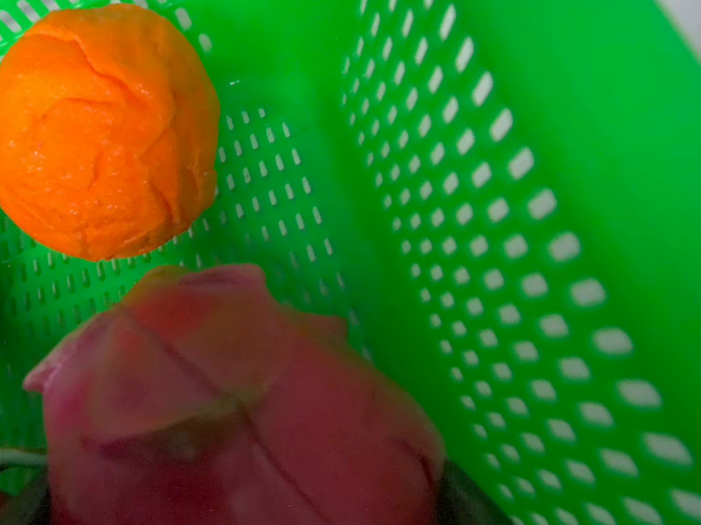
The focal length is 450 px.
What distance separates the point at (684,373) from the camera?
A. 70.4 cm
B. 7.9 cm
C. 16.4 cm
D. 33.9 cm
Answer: B
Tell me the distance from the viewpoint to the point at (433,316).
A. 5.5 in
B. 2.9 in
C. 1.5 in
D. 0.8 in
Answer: A
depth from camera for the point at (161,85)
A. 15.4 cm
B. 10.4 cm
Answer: B
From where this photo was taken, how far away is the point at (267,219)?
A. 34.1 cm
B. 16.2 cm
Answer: B
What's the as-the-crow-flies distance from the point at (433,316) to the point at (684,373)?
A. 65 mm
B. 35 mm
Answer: A
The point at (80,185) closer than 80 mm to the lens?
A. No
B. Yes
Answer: A
